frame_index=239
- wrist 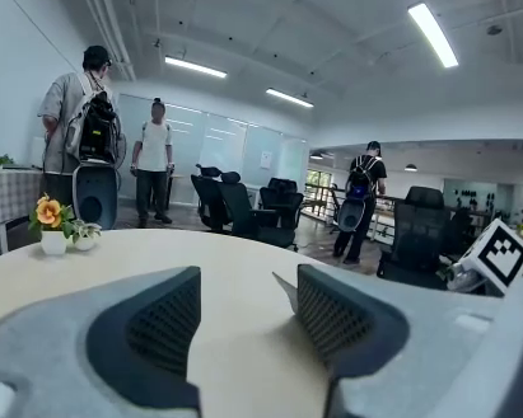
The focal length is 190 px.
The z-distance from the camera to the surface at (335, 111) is 4.70m.
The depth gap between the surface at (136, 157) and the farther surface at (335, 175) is 3.24m.
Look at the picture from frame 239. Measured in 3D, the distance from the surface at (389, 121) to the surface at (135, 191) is 5.75m.
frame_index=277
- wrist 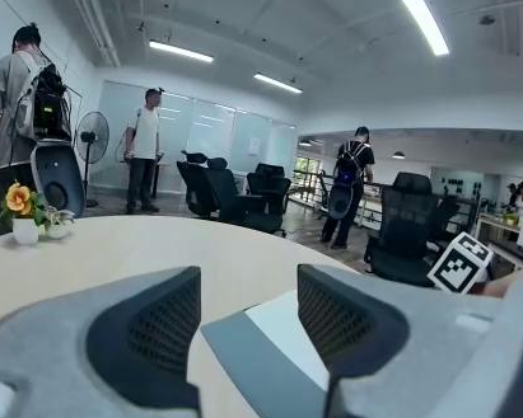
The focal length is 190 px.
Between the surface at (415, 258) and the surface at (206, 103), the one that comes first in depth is the surface at (415, 258).
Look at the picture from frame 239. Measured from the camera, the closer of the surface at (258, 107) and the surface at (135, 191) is the surface at (135, 191).
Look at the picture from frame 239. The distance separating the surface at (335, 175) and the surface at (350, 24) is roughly 4.10m.
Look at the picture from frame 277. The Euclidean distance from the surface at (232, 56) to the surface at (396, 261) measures 4.92m.
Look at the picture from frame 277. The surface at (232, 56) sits 3.61m from the camera.
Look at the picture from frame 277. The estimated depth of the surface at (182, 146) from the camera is 4.02m.
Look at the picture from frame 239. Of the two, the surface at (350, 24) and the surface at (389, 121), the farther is the surface at (389, 121).
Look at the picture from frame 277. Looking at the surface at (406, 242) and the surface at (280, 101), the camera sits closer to the surface at (406, 242).
